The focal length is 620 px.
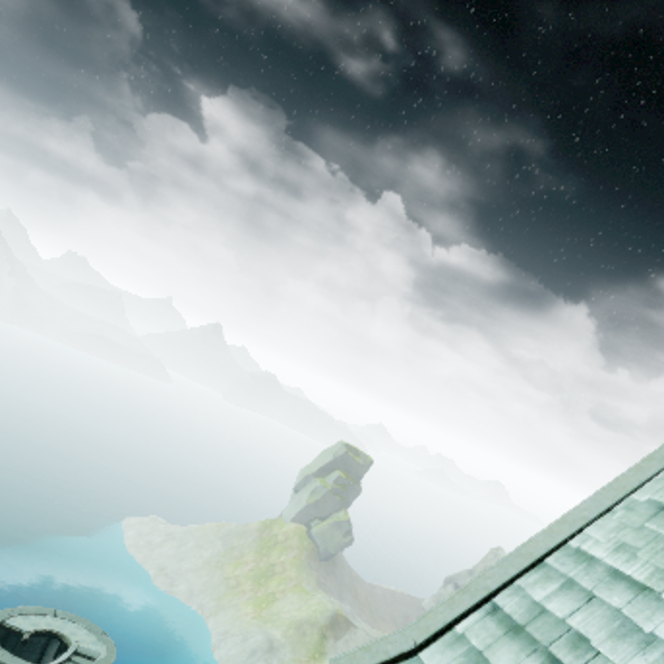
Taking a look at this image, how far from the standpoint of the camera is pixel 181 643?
73.8 meters

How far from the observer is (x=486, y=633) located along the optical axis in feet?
26.8

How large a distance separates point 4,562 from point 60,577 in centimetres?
676

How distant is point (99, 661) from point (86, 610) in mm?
49953

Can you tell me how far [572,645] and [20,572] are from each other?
286 ft

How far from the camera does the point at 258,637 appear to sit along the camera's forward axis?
2723 inches

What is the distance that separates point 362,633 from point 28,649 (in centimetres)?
4819

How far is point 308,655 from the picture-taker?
6802 centimetres

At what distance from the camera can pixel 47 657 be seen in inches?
1411

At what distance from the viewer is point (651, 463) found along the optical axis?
9.80 m

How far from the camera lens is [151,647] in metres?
73.2

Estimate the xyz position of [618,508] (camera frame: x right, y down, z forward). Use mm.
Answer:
(4634, 2868, 9217)

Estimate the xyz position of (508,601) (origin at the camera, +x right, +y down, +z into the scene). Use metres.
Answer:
(2.64, 4.04, 8.57)

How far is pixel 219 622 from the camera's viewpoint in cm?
7563

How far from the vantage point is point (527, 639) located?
7655 mm

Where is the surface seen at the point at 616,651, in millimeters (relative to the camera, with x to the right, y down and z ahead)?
(3439, 3872, 6716)

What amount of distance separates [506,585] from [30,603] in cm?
8215
